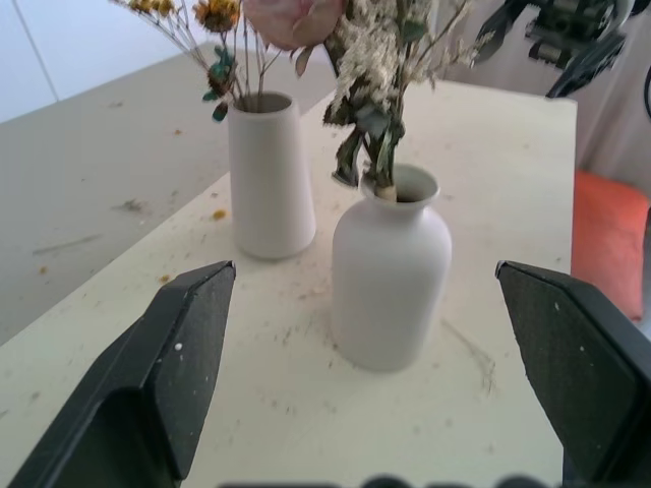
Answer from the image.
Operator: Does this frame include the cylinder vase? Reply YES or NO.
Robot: YES
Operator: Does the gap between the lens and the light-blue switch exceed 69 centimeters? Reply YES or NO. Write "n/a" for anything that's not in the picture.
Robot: n/a
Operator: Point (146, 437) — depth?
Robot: 6.3 centimeters
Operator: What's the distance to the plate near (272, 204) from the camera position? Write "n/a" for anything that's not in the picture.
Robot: n/a
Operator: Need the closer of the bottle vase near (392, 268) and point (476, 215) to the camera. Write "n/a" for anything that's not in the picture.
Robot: the bottle vase near (392, 268)
